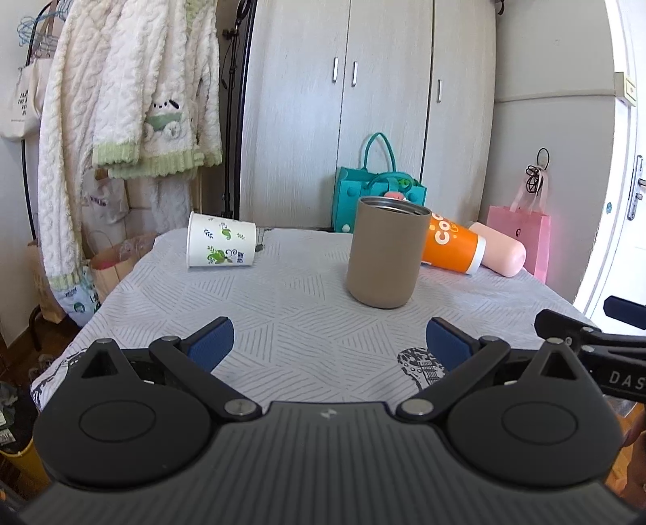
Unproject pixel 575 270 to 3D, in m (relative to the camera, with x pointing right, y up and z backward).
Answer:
(0.790, -0.069, -0.713)

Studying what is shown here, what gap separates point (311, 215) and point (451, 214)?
62.4cm

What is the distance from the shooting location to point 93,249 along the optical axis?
1106mm

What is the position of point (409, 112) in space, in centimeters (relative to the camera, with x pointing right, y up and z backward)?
(31.5, 52.5, -104.2)

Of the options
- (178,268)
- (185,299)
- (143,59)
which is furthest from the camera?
(143,59)

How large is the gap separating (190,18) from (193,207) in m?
0.715

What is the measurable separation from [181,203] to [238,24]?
816 millimetres

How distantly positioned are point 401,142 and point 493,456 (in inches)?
45.72

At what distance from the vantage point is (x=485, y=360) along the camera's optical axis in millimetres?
77

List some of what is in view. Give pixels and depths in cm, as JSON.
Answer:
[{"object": "white paper cup", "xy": [221, 245], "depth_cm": 32.3}, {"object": "grey patterned tablecloth", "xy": [282, 306], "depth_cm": 28.8}, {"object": "tumbler", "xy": [384, 252], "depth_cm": 27.7}]

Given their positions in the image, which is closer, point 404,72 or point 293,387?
point 293,387

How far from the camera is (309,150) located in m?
1.026

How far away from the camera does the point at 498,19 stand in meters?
0.949

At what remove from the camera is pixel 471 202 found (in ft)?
4.090

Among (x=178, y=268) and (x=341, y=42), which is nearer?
(x=178, y=268)

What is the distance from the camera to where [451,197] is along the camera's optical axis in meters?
1.211

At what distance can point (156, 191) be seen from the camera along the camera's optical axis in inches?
35.71

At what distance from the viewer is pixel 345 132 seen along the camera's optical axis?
3.376 ft
